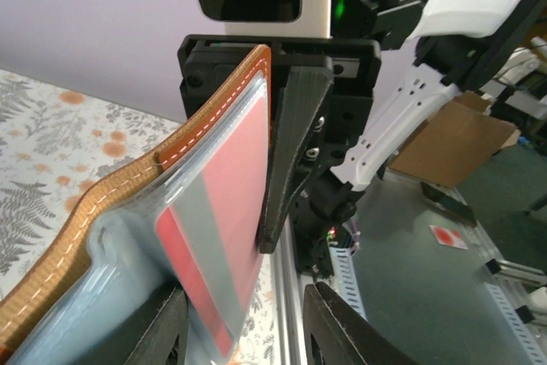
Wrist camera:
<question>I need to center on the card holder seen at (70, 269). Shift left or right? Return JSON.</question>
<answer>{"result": "left"}</answer>
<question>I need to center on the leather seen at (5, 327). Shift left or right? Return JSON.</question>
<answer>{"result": "left"}</answer>
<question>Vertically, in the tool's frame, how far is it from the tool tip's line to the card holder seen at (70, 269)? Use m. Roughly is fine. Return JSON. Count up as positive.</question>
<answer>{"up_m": 0.03}</answer>
